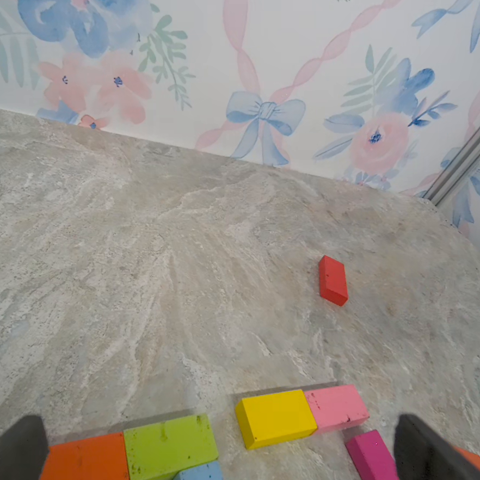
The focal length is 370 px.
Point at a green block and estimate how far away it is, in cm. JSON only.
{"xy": [172, 445], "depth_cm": 23.1}
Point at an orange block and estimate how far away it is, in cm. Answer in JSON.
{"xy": [85, 475], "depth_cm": 20.3}
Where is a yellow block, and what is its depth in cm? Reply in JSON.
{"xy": [274, 418], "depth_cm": 27.2}
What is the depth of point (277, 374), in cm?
31.8
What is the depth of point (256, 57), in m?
0.53
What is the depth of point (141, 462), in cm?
21.8
